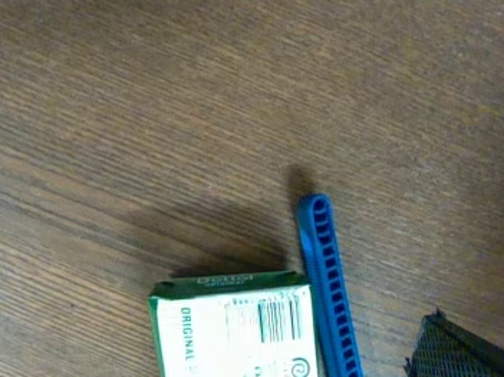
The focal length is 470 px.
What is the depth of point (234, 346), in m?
0.155
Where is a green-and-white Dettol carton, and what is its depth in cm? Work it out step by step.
Location: (234, 334)
Edges: (159, 363), (315, 352)
Size in the image = √((315 - 159)² + (363 - 352)²) = 156 px
Actual size ≈ 5.2 cm
Distance = focal length × actual size / size in the image = 470 × 5.2 / 156 = 15.7 cm
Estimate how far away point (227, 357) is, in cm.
15.5
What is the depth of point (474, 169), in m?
0.183
